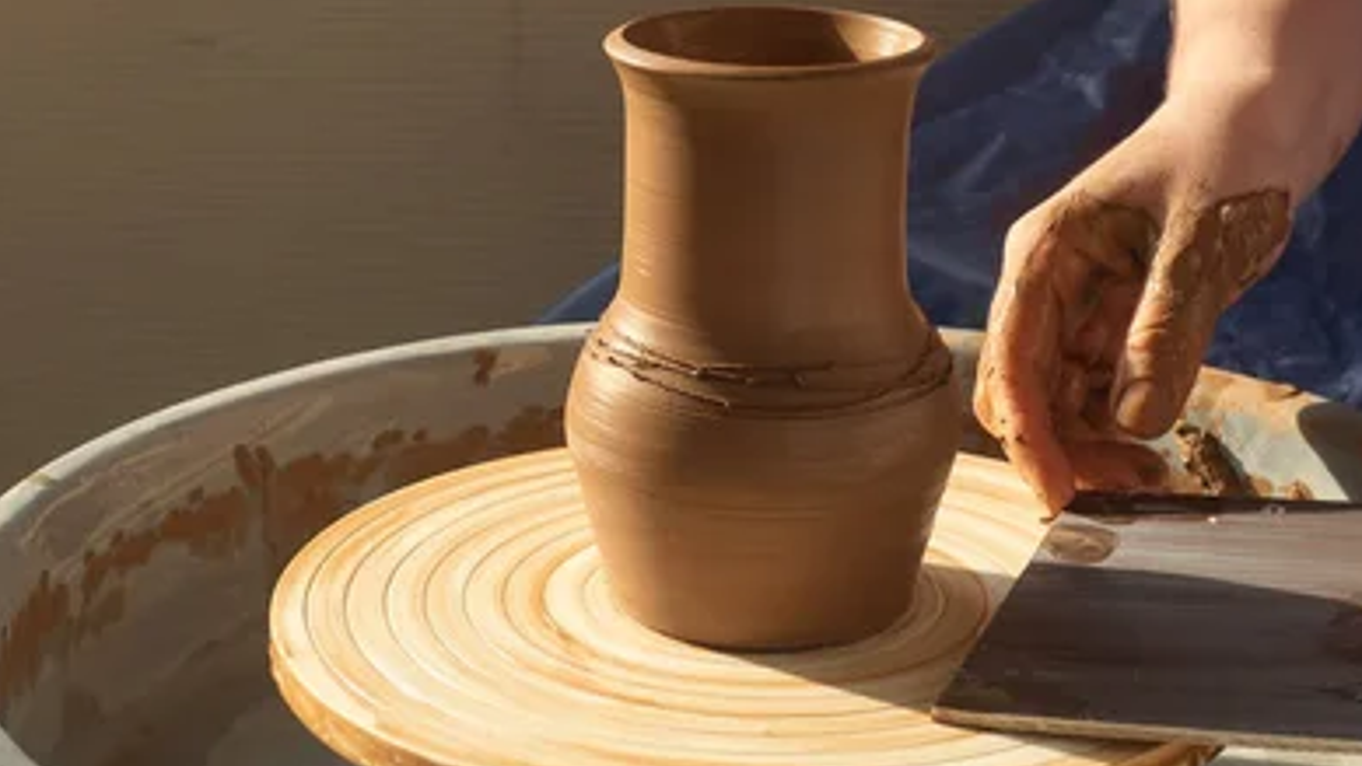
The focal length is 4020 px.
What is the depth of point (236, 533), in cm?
153.5
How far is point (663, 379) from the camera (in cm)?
128.6
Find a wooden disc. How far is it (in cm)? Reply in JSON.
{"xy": [649, 715], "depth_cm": 126.7}
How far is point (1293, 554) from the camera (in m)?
1.358
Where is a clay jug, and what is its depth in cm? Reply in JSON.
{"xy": [765, 337], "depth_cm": 127.7}
